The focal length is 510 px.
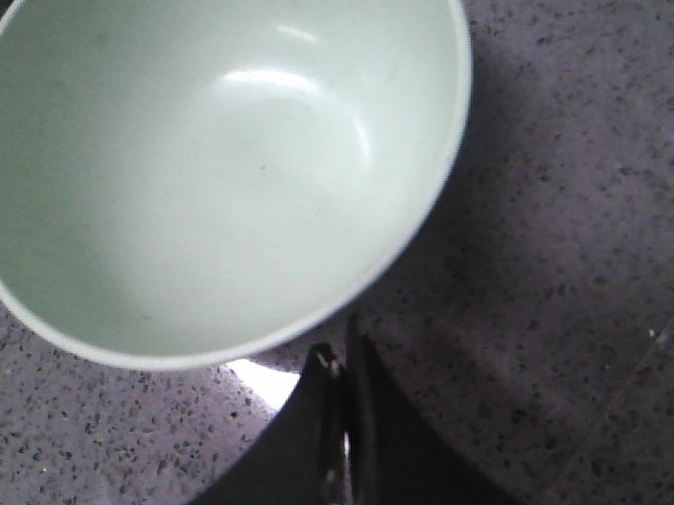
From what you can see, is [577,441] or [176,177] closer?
[577,441]

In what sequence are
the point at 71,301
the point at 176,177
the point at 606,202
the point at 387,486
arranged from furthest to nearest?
1. the point at 176,177
2. the point at 606,202
3. the point at 71,301
4. the point at 387,486

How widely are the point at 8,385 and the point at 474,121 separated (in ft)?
0.574

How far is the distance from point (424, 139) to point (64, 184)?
4.09 inches

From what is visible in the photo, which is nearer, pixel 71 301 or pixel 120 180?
pixel 71 301

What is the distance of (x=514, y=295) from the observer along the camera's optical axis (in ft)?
0.474

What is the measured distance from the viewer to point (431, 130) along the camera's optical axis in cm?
12.8

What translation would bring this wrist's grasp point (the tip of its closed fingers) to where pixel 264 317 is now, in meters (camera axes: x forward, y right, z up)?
(0.022, -0.021, 0.011)

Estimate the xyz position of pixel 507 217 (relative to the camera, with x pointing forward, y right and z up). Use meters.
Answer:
(0.151, 0.049, 0.007)

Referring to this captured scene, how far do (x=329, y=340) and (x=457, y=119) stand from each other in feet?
0.253

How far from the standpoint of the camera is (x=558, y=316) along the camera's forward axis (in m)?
0.141

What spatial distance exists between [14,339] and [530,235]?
17.2cm

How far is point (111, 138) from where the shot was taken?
0.533 ft

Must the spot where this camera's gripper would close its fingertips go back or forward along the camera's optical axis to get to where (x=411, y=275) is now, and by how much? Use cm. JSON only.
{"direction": "forward", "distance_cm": 3.6}

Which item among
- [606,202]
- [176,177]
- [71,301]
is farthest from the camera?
[176,177]

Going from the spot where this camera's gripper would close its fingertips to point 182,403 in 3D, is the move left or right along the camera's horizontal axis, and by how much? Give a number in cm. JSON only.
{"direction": "left", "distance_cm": 4.9}

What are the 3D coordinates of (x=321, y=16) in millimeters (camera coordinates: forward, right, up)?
(162, -6, 71)

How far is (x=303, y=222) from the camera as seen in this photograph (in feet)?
0.533

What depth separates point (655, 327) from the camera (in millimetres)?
135

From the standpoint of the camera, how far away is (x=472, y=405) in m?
0.140

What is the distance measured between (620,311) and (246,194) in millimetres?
115

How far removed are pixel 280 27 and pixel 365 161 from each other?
0.174ft

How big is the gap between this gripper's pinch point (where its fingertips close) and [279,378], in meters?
0.042

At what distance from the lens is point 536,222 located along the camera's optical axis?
0.488 ft

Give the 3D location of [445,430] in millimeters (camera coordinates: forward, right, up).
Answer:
(139, 28, -51)

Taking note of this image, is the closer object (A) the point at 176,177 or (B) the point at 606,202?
(B) the point at 606,202

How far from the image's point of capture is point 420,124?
0.137 metres
